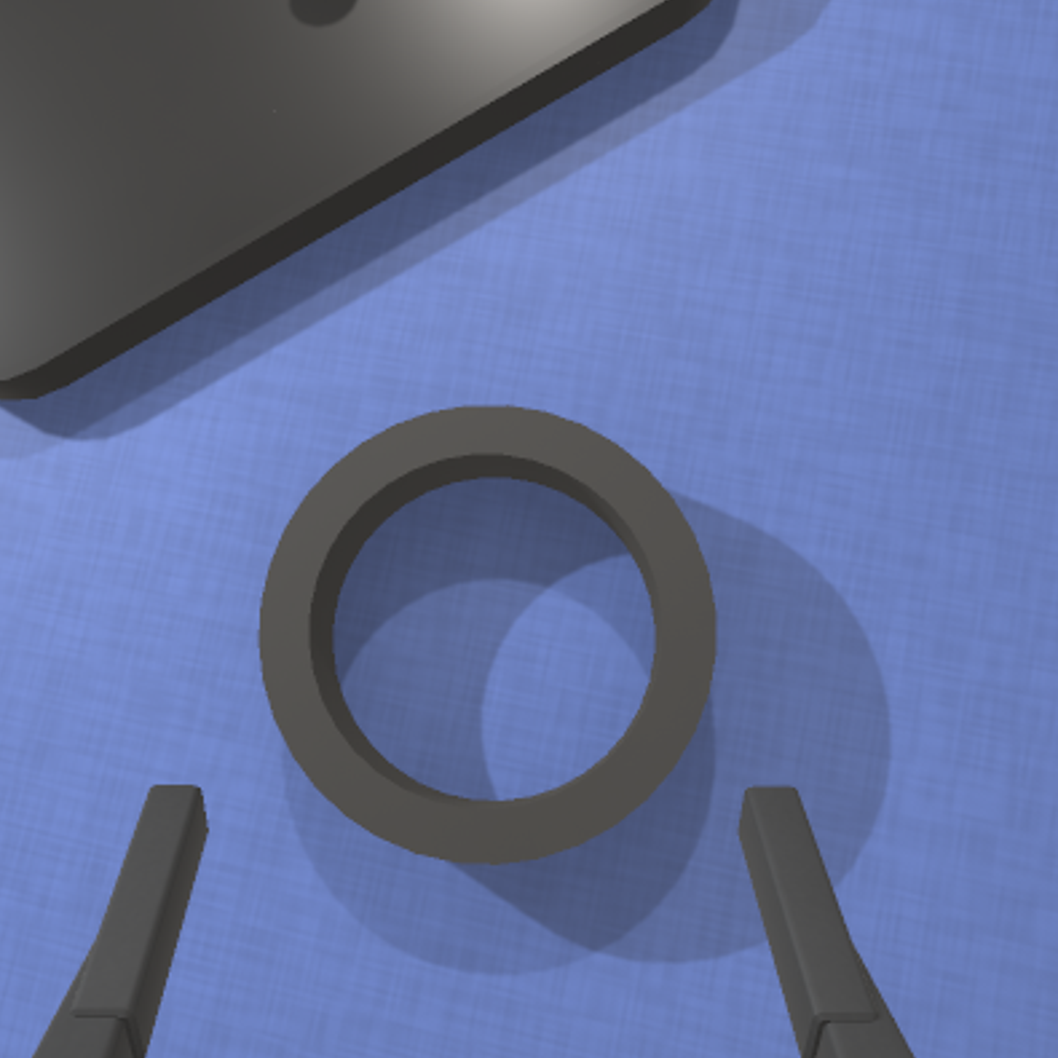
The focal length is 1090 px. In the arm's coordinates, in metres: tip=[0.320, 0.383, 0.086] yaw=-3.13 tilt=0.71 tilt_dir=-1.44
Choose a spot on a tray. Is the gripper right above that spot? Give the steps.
Tray: pixel (164, 49)
Going straight down, the gripper lands at: (525, 765)
Gap right in the image ~ -0.094 m
Gap up in the image ~ 0.185 m
Image right, in the arm's axes = (cos(yaw), sin(yaw)) = (cos(-3.13), sin(-3.13)) = (-1.000, -0.012)
Image up, in the arm's axes = (-sin(yaw), cos(yaw)) = (0.012, -1.000)
Move = gap right * image right + gap up * image up = -0.094 * (-1.000, -0.012) + 0.185 * (0.012, -1.000) = (0.096, -0.184) m
New position = tip + move = (0.320, 0.383) + (0.096, -0.184) = (0.416, 0.199) m
Length of the move = sqrt(0.096**2 + (-0.184)**2) = 0.208 m
Lined up (within 0.02 m)? 0.208 >= 0.02, so no
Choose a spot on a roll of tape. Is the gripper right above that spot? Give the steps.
Roll of tape: pixel (328, 563)
Going straight down, the gripper lands at: (525, 765)
Gap right in the image ~ -0.042 m
Gap up in the image ~ 0.044 m
Image right, in the arm's axes = (cos(yaw), sin(yaw)) = (cos(-3.13), sin(-3.13)) = (-1.000, -0.012)
Image up, in the arm's axes = (-sin(yaw), cos(yaw)) = (0.012, -1.000)
Move = gap right * image right + gap up * image up = -0.042 * (-1.000, -0.012) + 0.044 * (0.012, -1.000) = (0.043, -0.043) m
New position = tip + move = (0.320, 0.383) + (0.043, -0.043) = (0.363, 0.340) m
Length of the move = sqrt(0.043**2 + (-0.043)**2) = 0.061 m
Lined up (within 0.02 m)? 0.061 >= 0.02, so no
